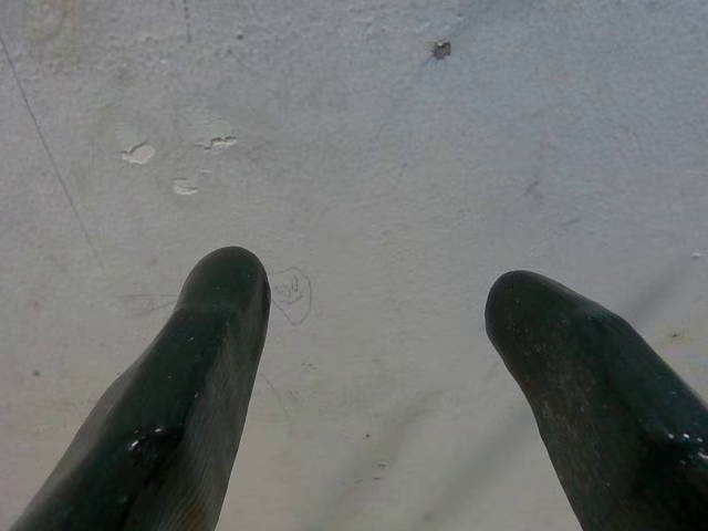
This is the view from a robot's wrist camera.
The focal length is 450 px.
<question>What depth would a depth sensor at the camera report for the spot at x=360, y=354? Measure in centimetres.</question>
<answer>32.3</answer>
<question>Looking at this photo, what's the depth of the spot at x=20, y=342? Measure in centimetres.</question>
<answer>31.8</answer>
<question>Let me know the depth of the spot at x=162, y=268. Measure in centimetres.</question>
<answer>28.1</answer>
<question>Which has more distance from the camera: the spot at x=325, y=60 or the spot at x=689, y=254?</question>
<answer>spot at x=689, y=254</answer>
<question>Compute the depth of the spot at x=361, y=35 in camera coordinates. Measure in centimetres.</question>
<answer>20.9</answer>
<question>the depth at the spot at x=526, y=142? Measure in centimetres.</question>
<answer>23.7</answer>
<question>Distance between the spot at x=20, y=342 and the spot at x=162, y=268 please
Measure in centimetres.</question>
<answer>13.3</answer>
